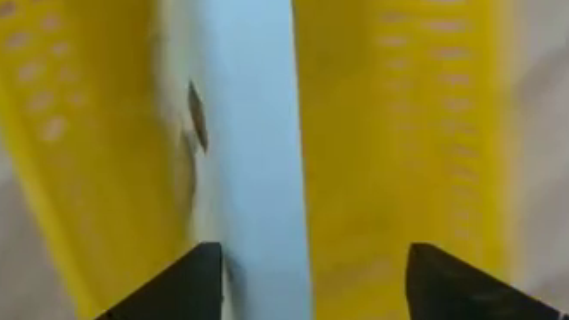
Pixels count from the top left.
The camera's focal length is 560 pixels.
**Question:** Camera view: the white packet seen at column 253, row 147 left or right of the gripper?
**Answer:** Hmm, left.

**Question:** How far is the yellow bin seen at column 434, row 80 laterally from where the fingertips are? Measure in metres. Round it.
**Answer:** Just about 0.04 m right.

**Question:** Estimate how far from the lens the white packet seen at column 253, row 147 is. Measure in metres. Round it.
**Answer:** Roughly 0.09 m.

